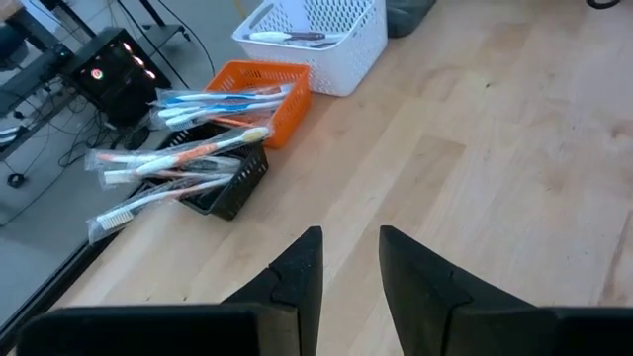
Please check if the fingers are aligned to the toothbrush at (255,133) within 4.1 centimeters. No.
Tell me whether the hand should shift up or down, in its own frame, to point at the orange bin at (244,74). Up.
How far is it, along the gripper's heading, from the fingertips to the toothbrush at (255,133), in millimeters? 258 millimeters.
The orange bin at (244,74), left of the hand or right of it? Left.
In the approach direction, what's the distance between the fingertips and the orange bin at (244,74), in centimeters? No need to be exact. 43 centimeters.
